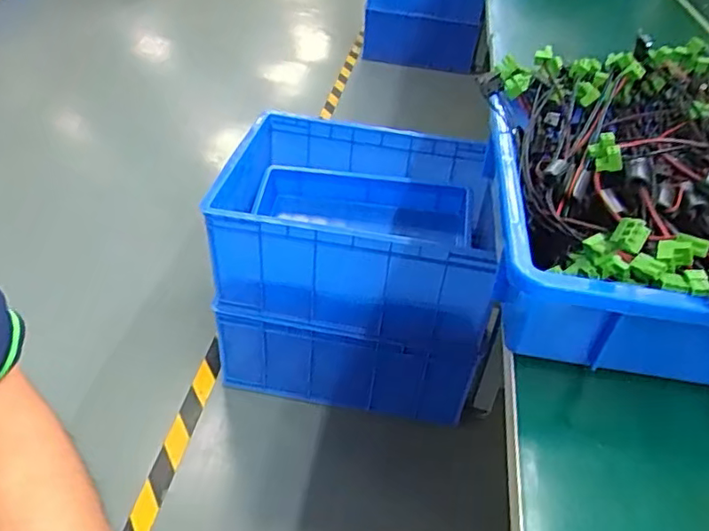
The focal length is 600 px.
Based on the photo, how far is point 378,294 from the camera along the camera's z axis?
1039mm

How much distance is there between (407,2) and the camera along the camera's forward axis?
229.9cm

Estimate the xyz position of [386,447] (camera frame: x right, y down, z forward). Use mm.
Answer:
(60, 344, 1140)

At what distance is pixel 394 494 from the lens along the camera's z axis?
1090mm

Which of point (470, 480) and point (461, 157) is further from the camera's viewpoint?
point (461, 157)

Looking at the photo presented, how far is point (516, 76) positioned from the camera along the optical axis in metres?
0.54

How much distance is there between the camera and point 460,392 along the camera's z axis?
1.12 metres

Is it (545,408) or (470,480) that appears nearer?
(545,408)

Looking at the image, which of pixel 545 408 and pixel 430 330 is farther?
pixel 430 330

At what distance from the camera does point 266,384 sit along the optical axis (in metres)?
1.22

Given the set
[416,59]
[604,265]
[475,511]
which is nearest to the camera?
[604,265]

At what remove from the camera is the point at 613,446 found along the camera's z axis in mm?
358

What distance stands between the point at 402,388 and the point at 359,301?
212 mm

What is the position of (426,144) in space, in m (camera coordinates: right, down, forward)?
(0.145, -0.243, 1.209)

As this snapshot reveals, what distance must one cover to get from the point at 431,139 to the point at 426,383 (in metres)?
0.48

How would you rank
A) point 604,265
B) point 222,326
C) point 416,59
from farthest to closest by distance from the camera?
point 416,59, point 222,326, point 604,265

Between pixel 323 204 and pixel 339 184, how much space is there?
0.07m

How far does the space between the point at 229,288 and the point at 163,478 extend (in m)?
0.37

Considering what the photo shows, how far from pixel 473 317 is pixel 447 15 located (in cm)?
157.9

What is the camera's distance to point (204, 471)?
113.5 centimetres

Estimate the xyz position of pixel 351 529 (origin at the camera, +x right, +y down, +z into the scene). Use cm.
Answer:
(-0.5, 46.7, 106.5)

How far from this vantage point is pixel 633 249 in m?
0.35

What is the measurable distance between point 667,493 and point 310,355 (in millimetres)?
855
